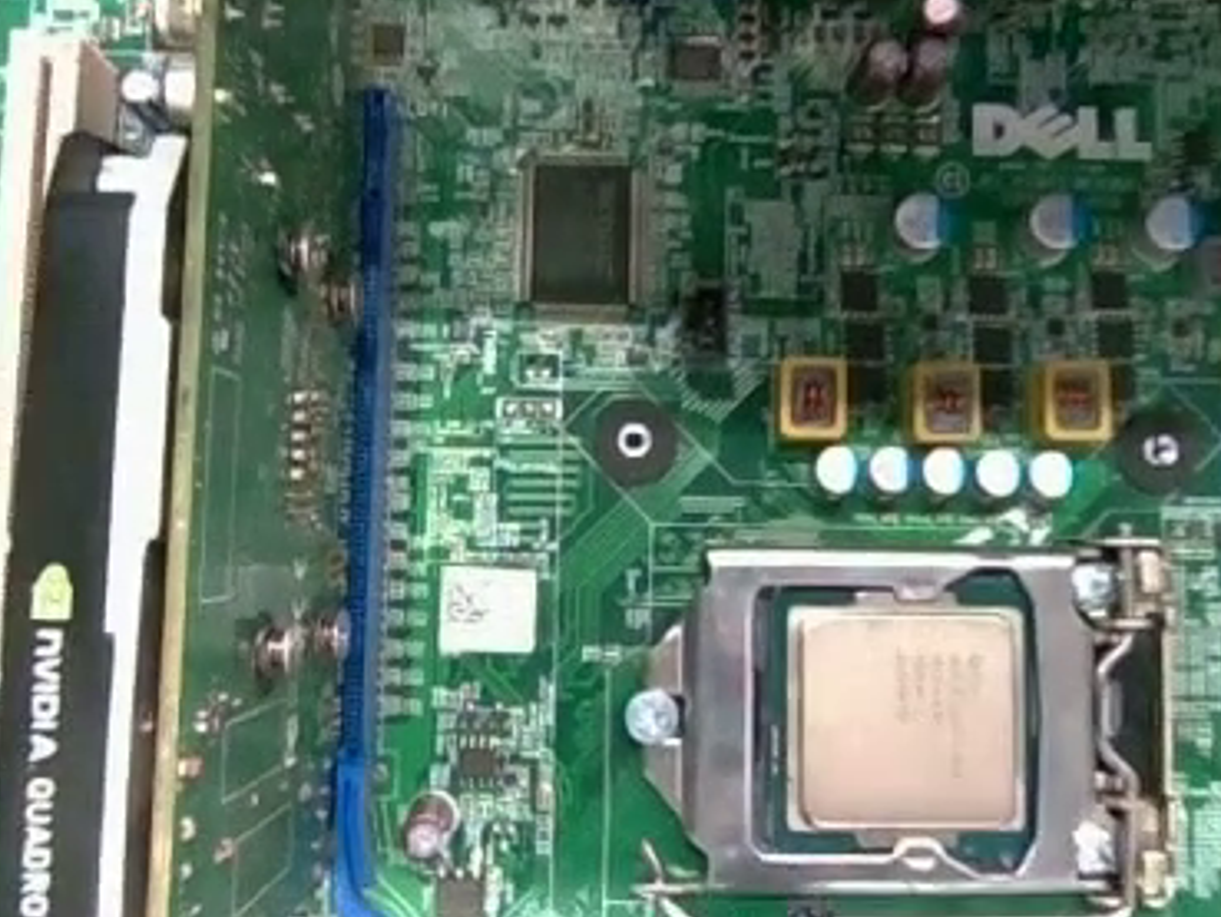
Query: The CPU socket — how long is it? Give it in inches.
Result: 2.7 inches
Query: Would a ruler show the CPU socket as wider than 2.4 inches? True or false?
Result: false
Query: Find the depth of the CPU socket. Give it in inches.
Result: 6.9 inches
